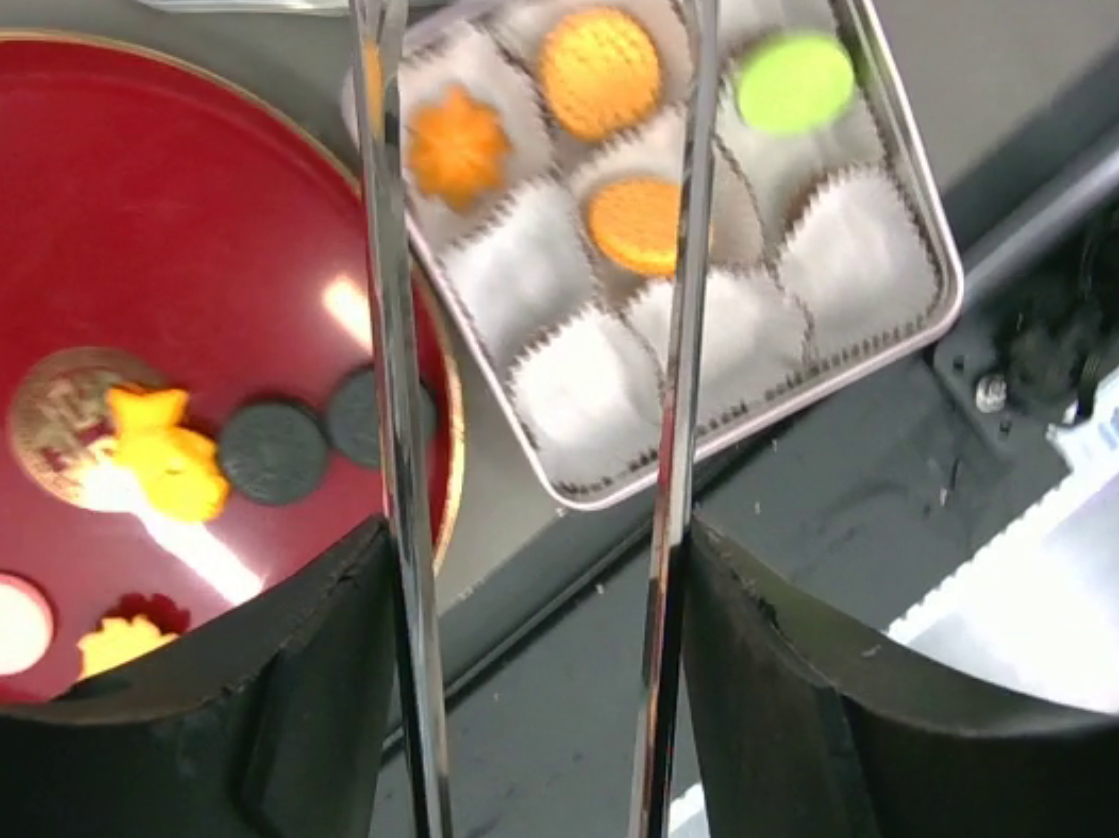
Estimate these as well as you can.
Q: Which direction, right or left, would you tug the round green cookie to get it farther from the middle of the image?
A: right
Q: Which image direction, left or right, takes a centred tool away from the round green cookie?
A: left
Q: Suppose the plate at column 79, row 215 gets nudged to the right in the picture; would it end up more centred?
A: yes
